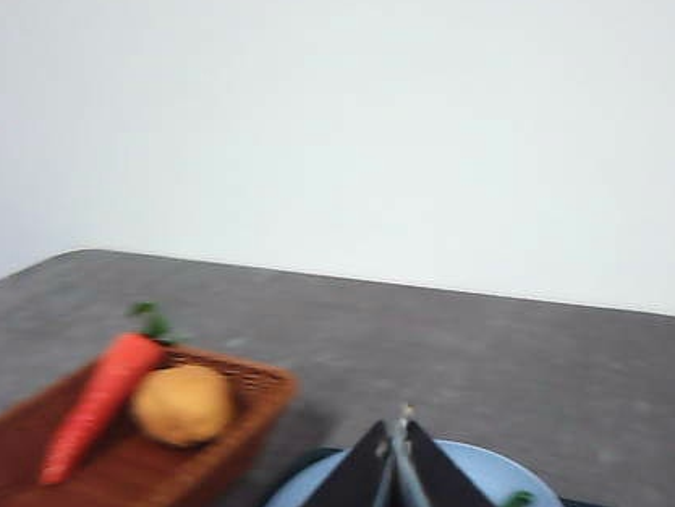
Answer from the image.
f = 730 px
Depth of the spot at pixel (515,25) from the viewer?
0.72 m, roughly.
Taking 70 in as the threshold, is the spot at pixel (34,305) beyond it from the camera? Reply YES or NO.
NO
